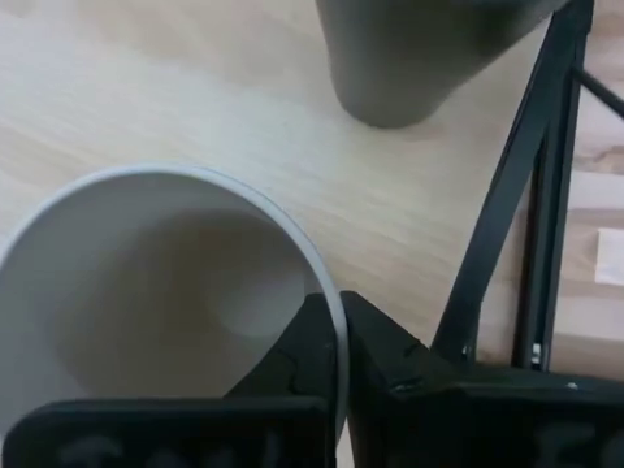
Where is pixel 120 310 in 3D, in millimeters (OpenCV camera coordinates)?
(-64, 25, 136)

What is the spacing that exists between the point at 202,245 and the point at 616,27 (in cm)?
37.9

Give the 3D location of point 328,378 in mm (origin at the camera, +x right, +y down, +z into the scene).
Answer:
(2, 22, 65)

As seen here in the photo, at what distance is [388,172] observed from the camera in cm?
21.3

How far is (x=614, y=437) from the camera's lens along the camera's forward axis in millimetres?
37

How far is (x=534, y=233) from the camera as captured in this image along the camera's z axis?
1.131 feet

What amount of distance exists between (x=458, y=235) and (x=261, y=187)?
100 mm

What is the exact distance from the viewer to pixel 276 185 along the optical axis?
8.48 inches

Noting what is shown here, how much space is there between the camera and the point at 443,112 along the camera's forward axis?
0.694 ft

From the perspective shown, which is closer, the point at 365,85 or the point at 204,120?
the point at 365,85

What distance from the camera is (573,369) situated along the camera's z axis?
1.135ft

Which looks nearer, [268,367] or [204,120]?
[268,367]

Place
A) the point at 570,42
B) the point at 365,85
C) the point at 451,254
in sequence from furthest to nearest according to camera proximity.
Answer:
the point at 570,42 → the point at 451,254 → the point at 365,85

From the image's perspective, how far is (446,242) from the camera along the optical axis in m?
0.21

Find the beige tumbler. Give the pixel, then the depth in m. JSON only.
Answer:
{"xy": [160, 312], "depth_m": 0.152}

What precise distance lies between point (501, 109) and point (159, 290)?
0.18 metres

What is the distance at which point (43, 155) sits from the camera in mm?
221
